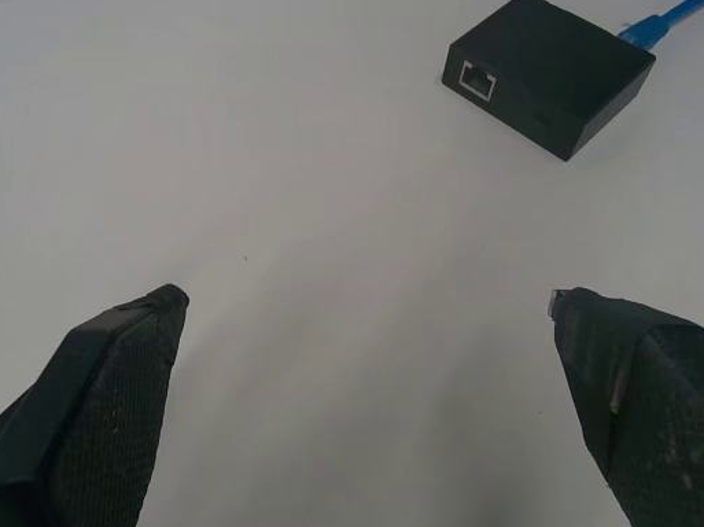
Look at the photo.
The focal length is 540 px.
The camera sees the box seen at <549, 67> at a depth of 18.6 centimetres.
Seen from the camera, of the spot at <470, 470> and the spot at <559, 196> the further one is the spot at <559, 196>.
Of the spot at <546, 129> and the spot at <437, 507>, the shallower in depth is the spot at <437, 507>.
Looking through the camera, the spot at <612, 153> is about 18.6 centimetres away.
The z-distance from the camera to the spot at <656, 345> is 7.1 centimetres.
